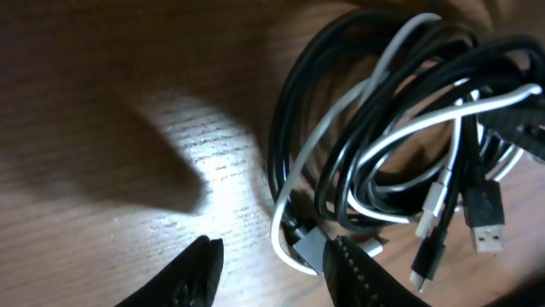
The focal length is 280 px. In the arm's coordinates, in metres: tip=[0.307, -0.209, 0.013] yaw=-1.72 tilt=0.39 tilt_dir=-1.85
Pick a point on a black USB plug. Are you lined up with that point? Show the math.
Black USB plug: pixel (485, 217)
Where the gripper would land: (250, 209)
Gap right in the image ≈ 0.106 m
Gap up in the image ≈ -0.012 m
Image right, in the arm's axes = (cos(yaw), sin(yaw)) = (cos(-1.72), sin(-1.72)) = (-0.149, -0.989)
Image up, in the arm's axes = (-sin(yaw), cos(yaw)) = (0.989, -0.149)
Move = gap right × image right + gap up × image up = 0.106 × (-0.149, -0.989) + (-0.012) × (0.989, -0.149) = (-0.028, -0.103) m
New position = tip + move = (0.307, -0.209) + (-0.028, -0.103) = (0.279, -0.312) m
Distance to move = √((-0.028)² + (-0.103)²) = 0.107 m
Lined up (within 0.02 m)? 0.107 ≥ 0.02, so no
